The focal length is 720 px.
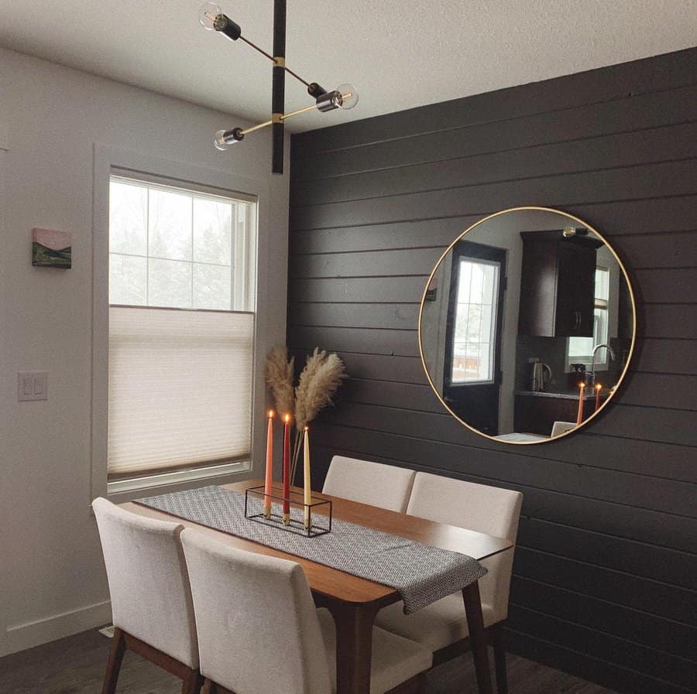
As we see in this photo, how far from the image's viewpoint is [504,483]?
3.15m

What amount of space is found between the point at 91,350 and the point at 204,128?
49.1 inches

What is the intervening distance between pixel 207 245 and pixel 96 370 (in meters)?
0.90

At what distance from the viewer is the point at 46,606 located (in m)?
3.06

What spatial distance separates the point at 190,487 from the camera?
141 inches

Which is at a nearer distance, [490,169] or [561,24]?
[561,24]

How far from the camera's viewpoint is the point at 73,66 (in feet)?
9.96

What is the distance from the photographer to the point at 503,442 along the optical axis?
314cm

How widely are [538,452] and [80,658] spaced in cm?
207

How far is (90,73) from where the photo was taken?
3107 mm

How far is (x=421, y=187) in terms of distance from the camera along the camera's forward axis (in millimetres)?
3465

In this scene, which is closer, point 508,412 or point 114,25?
point 114,25

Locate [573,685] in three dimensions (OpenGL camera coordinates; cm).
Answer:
(89, -134, -284)

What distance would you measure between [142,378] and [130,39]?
58.7 inches

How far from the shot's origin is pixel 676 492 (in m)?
2.68

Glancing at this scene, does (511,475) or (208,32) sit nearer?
(208,32)

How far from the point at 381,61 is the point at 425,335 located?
1.24 meters

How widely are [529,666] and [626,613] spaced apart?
482mm

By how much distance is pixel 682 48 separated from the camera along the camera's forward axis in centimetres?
265

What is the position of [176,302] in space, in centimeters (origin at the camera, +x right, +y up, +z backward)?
(-85, 22, -355)

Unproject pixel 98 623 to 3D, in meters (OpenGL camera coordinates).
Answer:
(-1.12, -1.25, -3.22)
